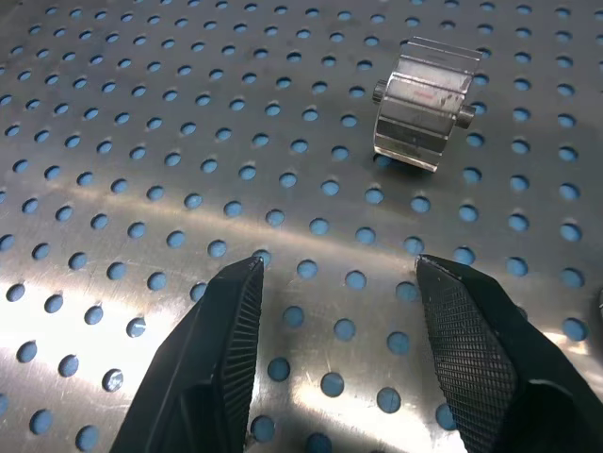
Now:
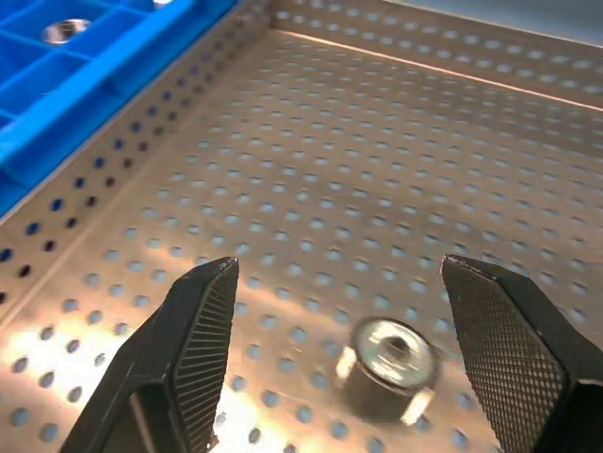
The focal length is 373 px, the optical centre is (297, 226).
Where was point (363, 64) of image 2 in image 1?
out of view
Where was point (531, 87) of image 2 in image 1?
out of view
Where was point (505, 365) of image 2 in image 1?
on the gripper
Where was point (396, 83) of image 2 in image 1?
out of view
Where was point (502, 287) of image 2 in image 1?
on the gripper
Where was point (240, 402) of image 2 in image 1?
[51, 281]
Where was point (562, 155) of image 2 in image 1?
out of view
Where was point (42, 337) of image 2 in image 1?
out of view
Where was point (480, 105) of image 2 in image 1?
out of view
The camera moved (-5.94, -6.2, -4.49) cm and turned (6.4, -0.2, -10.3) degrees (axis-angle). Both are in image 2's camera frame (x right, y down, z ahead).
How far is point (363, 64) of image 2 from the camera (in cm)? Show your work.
Same point in image 1: out of view, so can't triangulate
Estimated depth ≈ 32.3 cm
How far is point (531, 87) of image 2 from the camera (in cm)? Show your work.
Same point in image 1: out of view, so can't triangulate
Estimated depth ≈ 30.7 cm
